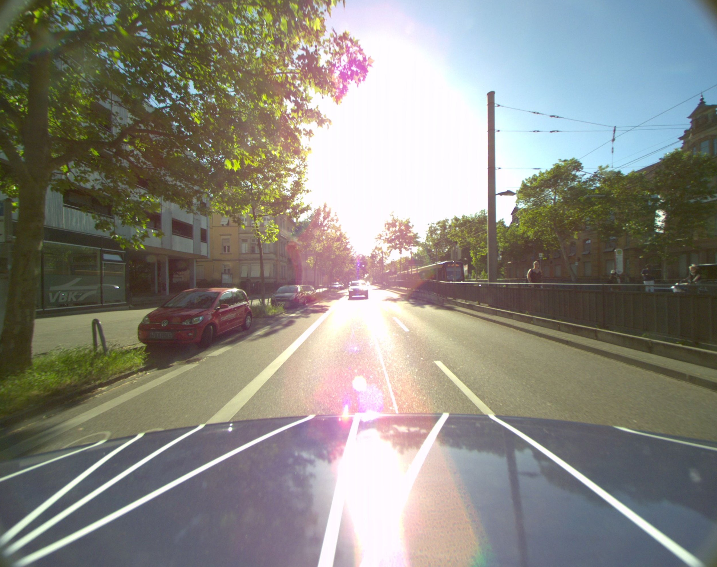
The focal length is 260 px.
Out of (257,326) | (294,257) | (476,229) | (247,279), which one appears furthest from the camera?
(294,257)

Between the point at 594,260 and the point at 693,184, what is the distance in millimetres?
25441

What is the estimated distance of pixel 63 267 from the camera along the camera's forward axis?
595 inches

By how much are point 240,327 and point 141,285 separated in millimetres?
32619

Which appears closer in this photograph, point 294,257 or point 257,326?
point 257,326

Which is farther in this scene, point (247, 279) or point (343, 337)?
point (247, 279)

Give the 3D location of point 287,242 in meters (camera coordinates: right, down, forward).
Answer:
(-12.75, -7.32, 46.37)

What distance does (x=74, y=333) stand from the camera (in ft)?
28.8

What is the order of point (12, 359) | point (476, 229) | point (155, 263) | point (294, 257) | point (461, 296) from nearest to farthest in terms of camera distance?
point (12, 359) < point (461, 296) < point (155, 263) < point (476, 229) < point (294, 257)

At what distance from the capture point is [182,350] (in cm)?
610

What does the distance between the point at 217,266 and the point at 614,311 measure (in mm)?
43831

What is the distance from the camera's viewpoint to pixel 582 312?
19.3ft

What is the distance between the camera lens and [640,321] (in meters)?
4.66

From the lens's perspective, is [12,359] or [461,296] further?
[461,296]

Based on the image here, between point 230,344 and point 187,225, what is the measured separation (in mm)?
23724

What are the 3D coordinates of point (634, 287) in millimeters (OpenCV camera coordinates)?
(18259, 270, 17186)

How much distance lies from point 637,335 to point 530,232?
41.4 m

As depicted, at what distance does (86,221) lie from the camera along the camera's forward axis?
20.4 feet

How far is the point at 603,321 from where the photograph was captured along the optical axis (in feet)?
17.7

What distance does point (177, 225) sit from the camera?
24629 mm

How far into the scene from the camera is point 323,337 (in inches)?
315

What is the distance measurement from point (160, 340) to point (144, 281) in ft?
109

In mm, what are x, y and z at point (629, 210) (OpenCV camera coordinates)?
(30479, -8124, 29227)
